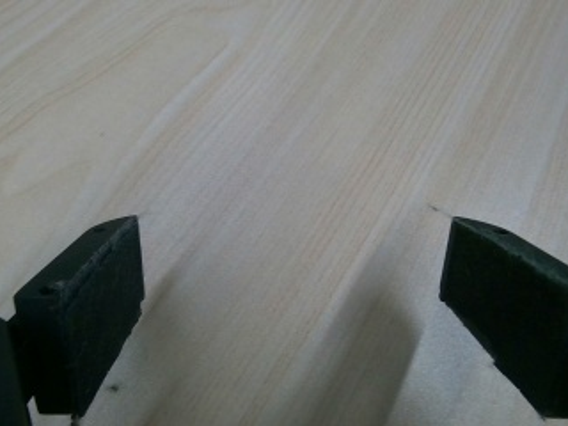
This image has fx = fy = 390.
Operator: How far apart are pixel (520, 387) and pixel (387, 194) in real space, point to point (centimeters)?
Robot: Around 6.8 centimeters
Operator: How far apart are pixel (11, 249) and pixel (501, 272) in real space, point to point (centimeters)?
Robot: Around 12.8 centimeters
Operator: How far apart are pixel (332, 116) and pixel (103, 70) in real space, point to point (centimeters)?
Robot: Around 8.7 centimeters
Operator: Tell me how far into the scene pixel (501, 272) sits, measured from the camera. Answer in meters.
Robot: Around 0.079 meters
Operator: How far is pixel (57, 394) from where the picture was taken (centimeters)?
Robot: Around 6.4 centimeters
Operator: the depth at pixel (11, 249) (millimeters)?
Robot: Around 109 millimeters
